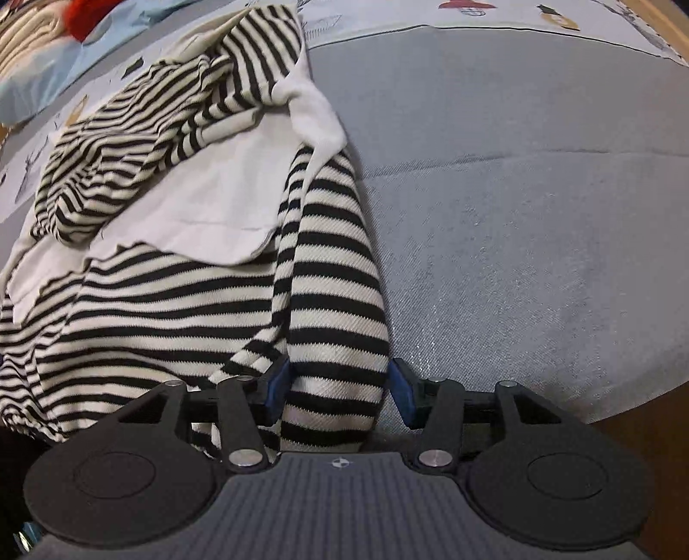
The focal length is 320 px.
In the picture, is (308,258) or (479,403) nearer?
(479,403)

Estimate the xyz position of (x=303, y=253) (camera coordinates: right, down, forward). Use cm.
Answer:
(-2.0, -1.9, 16.1)

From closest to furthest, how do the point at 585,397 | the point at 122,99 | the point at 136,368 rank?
1. the point at 585,397
2. the point at 136,368
3. the point at 122,99

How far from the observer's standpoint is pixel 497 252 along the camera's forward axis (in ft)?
0.582

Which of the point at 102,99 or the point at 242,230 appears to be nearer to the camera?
the point at 242,230

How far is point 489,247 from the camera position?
0.589ft

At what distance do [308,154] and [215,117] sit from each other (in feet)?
0.389

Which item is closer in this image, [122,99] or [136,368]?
[136,368]

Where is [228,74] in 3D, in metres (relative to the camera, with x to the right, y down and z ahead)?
(-0.114, -0.216, 0.255)

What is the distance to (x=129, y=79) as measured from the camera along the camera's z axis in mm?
390

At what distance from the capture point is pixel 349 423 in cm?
13.6

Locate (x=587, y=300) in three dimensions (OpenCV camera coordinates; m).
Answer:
(0.149, 0.006, 0.156)

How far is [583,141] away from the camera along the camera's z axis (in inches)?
7.27

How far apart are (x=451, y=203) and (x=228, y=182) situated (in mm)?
161

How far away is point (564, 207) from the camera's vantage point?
0.573 ft

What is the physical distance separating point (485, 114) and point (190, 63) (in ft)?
0.950

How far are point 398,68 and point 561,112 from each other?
5.97 inches

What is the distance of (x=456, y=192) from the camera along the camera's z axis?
194 millimetres

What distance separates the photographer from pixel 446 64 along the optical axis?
233 millimetres

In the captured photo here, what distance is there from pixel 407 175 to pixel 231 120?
15.4 centimetres

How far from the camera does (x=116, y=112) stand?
0.275 meters

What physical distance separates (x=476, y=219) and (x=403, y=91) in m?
0.134

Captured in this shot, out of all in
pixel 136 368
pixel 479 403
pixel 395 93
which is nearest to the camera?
pixel 479 403
